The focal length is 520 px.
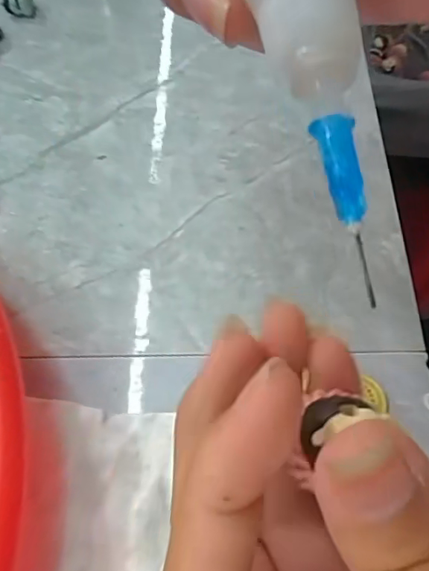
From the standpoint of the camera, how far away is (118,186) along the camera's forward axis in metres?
0.20

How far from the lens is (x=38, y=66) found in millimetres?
231

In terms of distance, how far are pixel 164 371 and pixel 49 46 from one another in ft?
0.54

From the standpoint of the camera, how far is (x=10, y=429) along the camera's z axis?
5.23 inches

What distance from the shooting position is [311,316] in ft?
0.57

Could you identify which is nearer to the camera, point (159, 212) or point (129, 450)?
point (129, 450)

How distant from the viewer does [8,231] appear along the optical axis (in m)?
0.19

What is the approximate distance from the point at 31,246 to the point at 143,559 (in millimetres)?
109

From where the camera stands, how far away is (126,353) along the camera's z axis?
0.17m

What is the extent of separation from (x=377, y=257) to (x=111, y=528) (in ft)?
0.39

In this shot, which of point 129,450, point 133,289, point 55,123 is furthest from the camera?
point 55,123

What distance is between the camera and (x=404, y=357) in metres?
0.17

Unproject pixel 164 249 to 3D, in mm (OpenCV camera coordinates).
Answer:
(-18, -13, 186)

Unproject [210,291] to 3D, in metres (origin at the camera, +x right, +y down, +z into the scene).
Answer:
(-0.001, 0.002, 0.178)

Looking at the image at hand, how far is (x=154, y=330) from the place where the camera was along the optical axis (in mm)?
172

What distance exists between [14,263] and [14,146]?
0.184ft

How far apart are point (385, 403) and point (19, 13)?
0.772 feet

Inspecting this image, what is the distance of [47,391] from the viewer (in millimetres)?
164

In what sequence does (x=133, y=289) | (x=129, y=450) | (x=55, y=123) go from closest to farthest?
1. (x=129, y=450)
2. (x=133, y=289)
3. (x=55, y=123)

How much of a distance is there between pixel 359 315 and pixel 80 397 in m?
0.09

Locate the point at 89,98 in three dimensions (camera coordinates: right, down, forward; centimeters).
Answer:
(-5.4, -8.0, 22.1)

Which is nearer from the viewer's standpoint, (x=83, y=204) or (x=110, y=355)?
(x=110, y=355)

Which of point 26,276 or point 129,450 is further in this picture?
point 26,276
